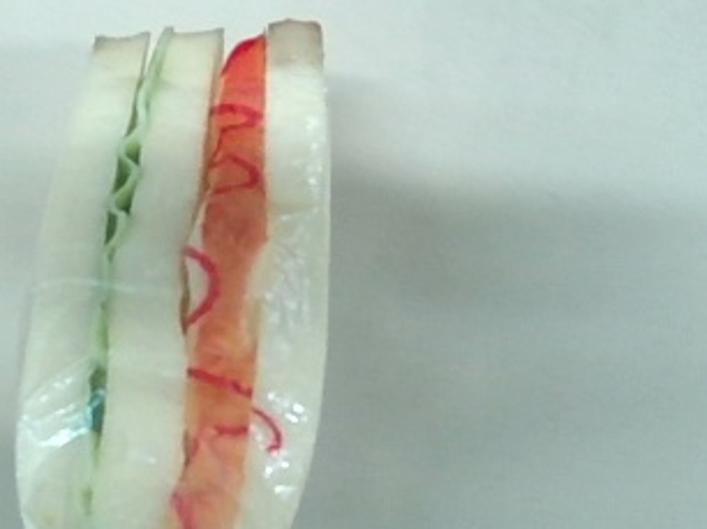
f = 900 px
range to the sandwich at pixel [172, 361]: 5 inches.
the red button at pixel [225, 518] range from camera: Not in the image.
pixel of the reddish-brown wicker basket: No reddish-brown wicker basket in view.
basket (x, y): No basket in view.
